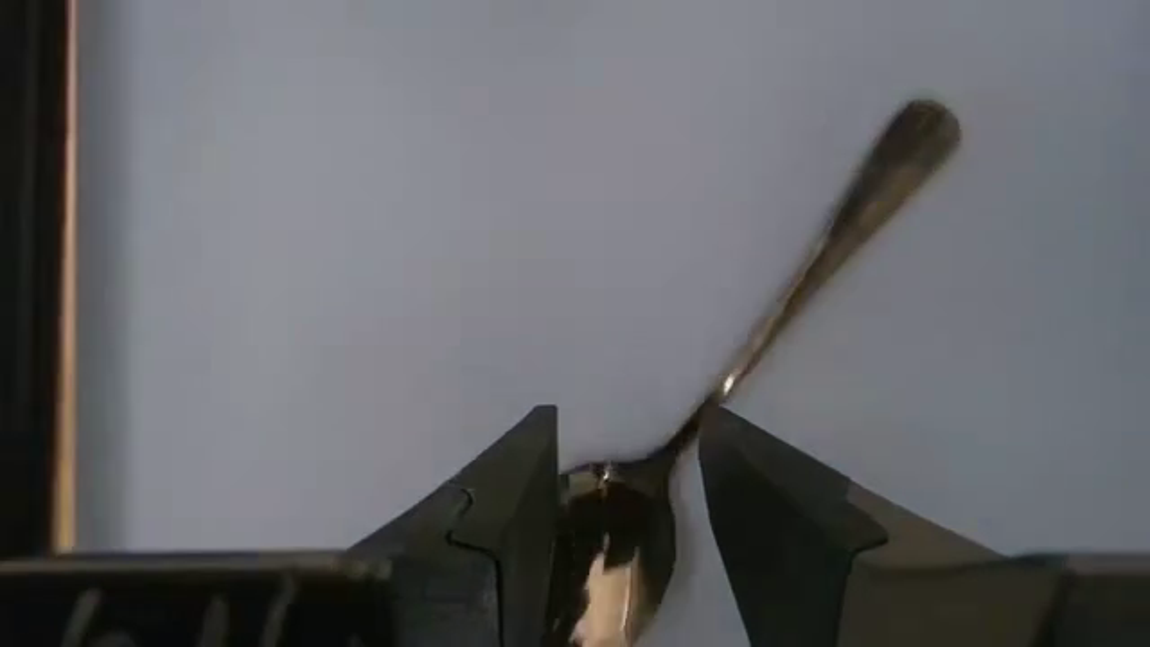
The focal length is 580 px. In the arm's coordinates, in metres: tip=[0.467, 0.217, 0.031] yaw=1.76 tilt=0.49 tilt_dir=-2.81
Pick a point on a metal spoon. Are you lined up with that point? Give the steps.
Metal spoon: at (617, 518)
Spot straight below the gripper: (632, 427)
Gap right in the picture ≈ -0.004 m
Gap up in the picture ≈ -0.021 m
Picture right, in the arm's axes = (cos(yaw), sin(yaw)) = (cos(1.76), sin(1.76)) = (-0.188, 0.982)
Picture up, in the arm's axes = (-sin(yaw), cos(yaw)) = (-0.982, -0.188)
Move = gap right · picture right + gap up · picture up = -0.004 · (-0.188, 0.982) + (-0.021) · (-0.982, -0.188) = (0.021, 0.000) m
Target = tip + move = (0.467, 0.217) + (0.021, 0.000) = (0.488, 0.217) m
Length of the move = √(0.021² + 0.000²) = 0.021 m
Lined up (within 0.02 m)? 0.021 ≥ 0.02, so no
